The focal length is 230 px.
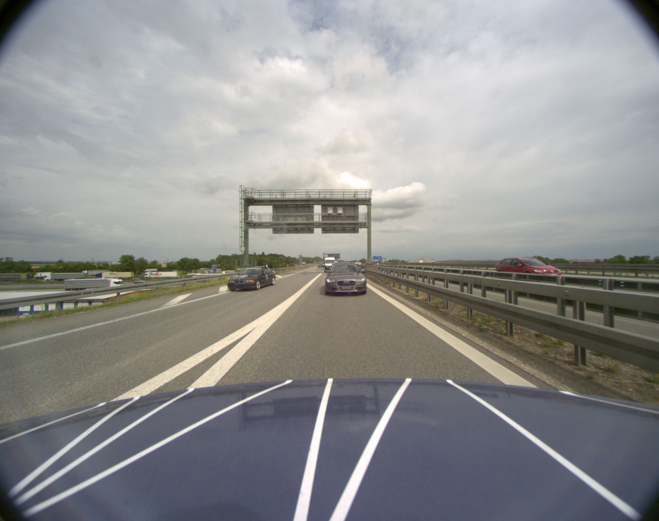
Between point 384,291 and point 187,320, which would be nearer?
point 187,320

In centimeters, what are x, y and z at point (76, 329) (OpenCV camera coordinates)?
(-716, 188, 652)

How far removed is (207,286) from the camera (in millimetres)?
17482

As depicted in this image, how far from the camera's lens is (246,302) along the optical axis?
31.8ft

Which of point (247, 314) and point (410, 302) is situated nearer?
point (247, 314)

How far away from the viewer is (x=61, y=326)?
7029 millimetres

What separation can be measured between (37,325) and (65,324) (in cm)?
129

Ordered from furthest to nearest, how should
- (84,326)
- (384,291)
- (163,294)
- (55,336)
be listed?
(163,294)
(384,291)
(84,326)
(55,336)

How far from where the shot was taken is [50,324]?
23.9 ft

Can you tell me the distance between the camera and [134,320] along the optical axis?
287 inches

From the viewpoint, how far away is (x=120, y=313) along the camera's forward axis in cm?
857

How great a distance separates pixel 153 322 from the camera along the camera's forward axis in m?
7.01

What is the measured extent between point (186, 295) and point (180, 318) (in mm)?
6288

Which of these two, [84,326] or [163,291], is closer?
[84,326]

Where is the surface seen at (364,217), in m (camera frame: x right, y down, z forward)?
(4.09, -5.52, 28.14)

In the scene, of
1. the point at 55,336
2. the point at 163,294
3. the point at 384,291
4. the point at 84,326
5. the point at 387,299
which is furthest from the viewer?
the point at 163,294

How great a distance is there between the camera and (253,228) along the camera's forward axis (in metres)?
28.6

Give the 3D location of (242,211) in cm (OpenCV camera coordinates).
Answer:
(-1068, -630, 2809)

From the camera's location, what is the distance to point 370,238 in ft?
93.5

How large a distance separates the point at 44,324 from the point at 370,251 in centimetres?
2554

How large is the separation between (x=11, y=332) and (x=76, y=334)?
245cm

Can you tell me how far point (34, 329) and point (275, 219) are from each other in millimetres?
24098

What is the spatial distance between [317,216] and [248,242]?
9182 mm
